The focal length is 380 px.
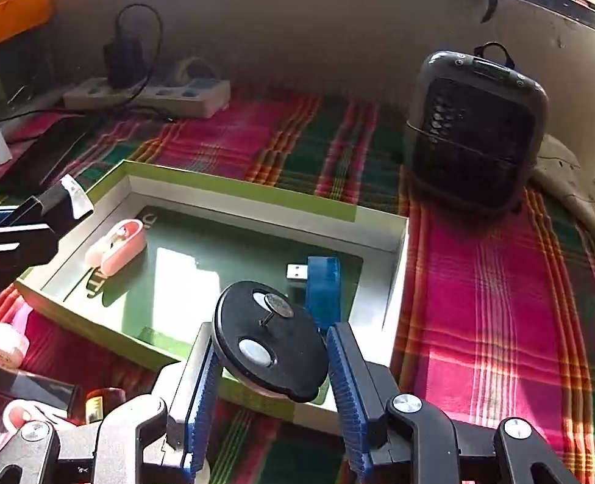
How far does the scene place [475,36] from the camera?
370 millimetres

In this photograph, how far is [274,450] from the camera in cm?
17.1

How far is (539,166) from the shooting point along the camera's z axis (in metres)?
0.36

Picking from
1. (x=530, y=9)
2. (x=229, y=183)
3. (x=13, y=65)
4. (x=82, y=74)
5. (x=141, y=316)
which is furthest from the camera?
(x=82, y=74)

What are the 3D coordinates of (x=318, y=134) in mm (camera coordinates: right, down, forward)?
(24, -120, 409)

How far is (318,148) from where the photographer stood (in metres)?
0.39

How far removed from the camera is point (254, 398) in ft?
0.56

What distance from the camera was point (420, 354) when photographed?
0.22m

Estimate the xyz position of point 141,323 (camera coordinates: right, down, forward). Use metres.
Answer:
(-0.098, 0.052, 0.219)

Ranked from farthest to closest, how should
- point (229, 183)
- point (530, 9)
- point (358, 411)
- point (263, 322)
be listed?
point (530, 9) → point (229, 183) → point (263, 322) → point (358, 411)

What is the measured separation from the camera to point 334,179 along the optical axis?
1.132 feet

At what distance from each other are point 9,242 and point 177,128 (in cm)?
30.9

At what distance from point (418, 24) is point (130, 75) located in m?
0.39

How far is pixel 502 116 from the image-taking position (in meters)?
0.25

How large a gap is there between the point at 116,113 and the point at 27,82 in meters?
0.28

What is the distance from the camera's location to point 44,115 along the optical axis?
0.46 meters

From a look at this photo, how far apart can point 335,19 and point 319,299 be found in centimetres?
36.7

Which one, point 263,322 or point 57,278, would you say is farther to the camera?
point 57,278

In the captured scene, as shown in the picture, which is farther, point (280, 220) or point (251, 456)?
point (280, 220)

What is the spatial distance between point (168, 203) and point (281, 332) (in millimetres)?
228

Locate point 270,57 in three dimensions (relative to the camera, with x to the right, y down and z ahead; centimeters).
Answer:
(-3.3, -25.1, 46.6)

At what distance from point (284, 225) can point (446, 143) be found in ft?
0.50

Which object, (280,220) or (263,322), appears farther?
(280,220)
